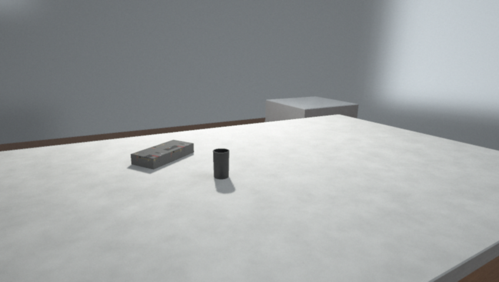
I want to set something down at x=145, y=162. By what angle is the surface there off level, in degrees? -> 90°
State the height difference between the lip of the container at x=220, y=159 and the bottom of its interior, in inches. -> 2 inches
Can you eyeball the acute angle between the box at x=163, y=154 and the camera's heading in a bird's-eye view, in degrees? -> 27°
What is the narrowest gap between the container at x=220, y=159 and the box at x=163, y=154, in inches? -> 6 inches
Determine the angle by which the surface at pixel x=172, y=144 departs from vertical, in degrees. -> 90°
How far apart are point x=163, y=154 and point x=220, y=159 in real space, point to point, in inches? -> 7 inches
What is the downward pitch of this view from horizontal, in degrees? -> 15°
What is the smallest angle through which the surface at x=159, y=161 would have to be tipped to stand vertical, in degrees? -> 0°
